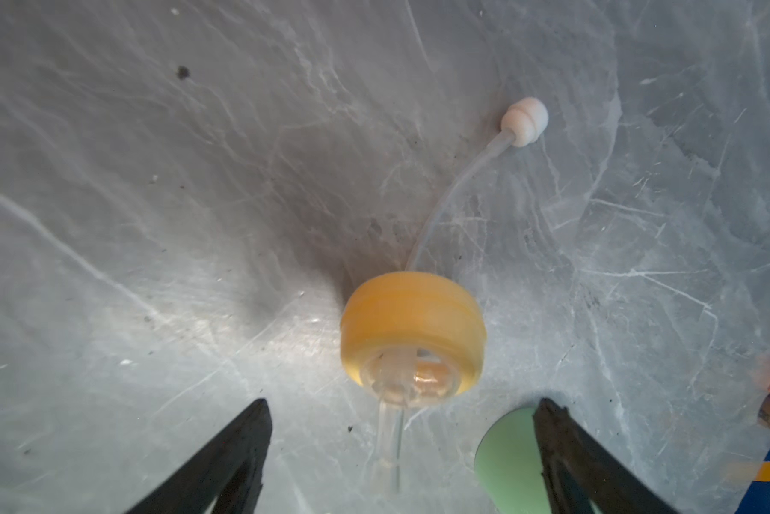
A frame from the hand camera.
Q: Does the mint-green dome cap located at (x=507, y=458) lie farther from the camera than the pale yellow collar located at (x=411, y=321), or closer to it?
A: farther
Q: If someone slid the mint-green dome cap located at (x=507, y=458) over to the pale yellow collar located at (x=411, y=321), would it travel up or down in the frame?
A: up
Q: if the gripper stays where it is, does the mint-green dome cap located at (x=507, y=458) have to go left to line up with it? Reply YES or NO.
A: YES
